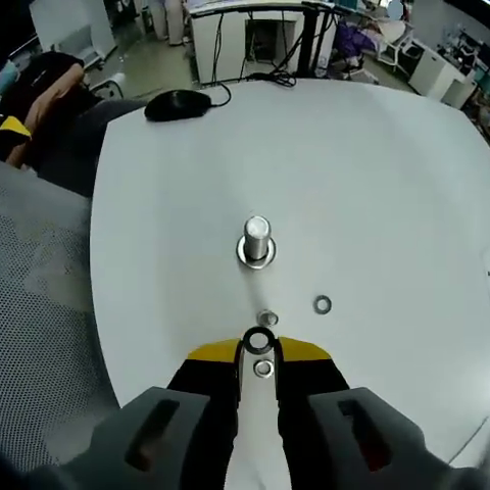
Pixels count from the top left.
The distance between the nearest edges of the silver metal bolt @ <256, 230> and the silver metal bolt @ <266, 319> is 2 in.
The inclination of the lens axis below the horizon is 71 deg.
